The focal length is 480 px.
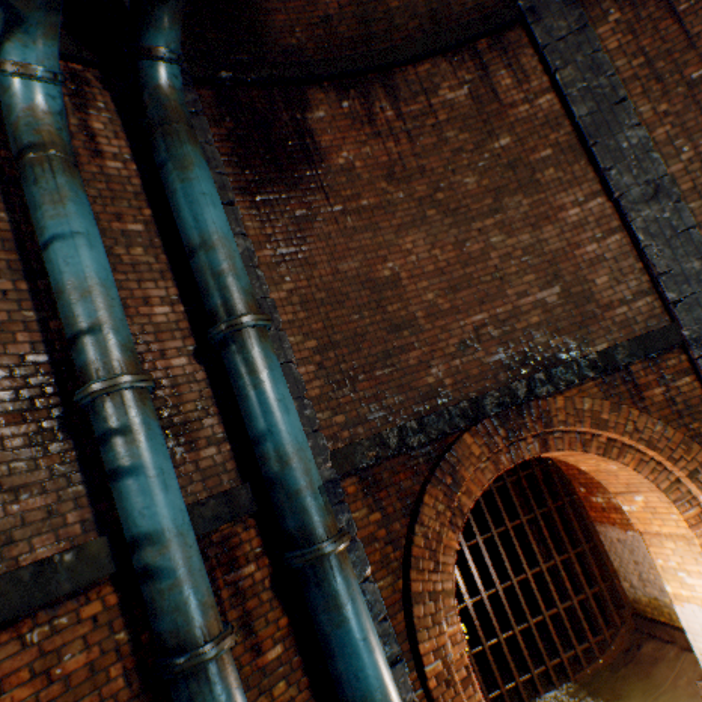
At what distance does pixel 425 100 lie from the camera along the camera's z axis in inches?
278

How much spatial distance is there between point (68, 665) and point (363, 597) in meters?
2.30

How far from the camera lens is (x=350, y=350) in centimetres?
569

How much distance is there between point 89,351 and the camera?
11.5 ft

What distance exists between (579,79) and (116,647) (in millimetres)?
8249

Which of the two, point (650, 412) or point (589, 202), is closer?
point (650, 412)

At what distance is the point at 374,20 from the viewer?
721 centimetres

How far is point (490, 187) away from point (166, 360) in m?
4.91

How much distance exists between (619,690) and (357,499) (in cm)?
599

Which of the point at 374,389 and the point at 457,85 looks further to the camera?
the point at 457,85

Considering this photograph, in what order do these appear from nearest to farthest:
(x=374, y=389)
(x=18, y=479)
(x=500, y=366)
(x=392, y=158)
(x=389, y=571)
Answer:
(x=18, y=479)
(x=389, y=571)
(x=374, y=389)
(x=500, y=366)
(x=392, y=158)

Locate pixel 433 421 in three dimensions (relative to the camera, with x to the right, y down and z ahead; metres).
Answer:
(0.95, 0.84, 5.68)

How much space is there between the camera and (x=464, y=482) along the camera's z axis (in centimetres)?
556

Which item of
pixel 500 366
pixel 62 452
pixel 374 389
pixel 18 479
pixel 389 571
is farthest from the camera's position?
pixel 500 366

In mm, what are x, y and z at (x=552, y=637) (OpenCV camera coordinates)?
(3407, 4905, 8118)

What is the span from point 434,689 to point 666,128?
7.38 m

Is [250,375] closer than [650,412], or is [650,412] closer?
[250,375]

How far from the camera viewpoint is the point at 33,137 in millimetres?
3864

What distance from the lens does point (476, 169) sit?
6874mm

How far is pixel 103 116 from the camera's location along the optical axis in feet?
16.7

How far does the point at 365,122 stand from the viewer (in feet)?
22.3

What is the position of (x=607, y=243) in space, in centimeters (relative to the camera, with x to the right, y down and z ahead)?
(339, -140, 666)

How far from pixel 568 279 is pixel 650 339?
1242 millimetres
